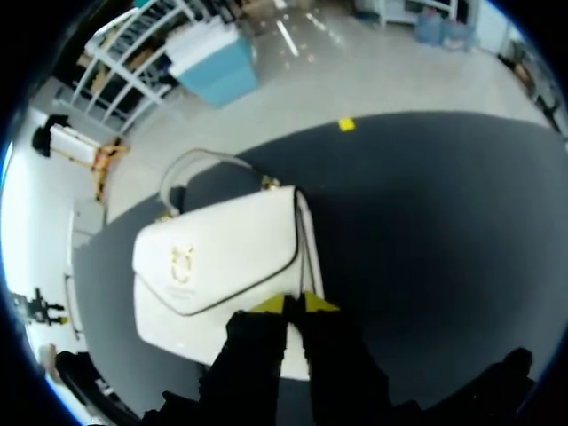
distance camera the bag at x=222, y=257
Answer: About 14cm.
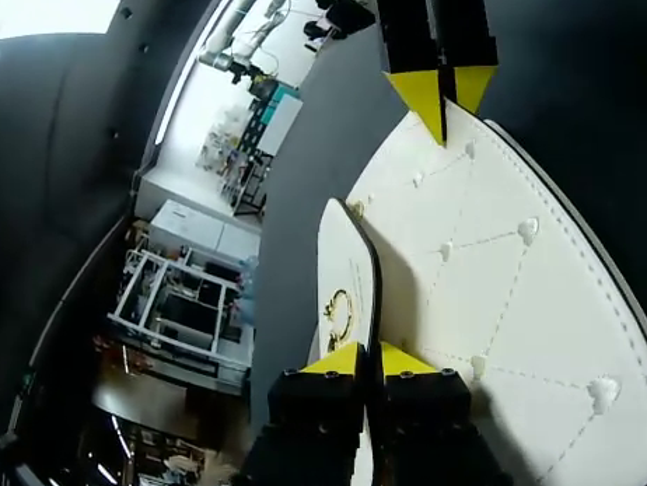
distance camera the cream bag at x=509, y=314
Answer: About 8cm.
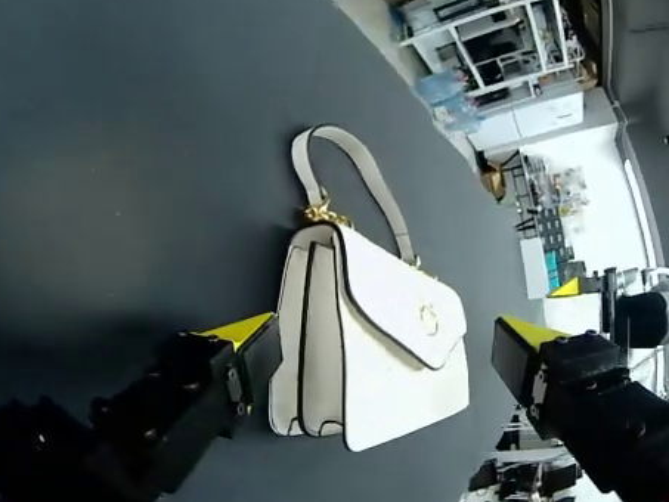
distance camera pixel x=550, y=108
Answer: About 357cm.
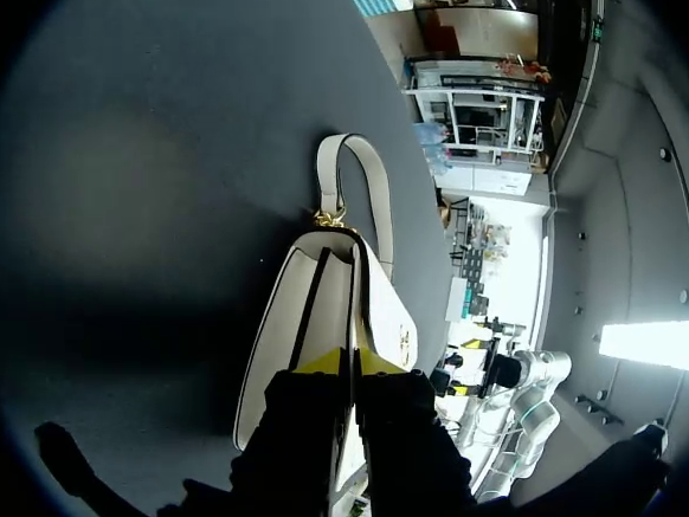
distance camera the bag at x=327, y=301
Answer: About 12cm.
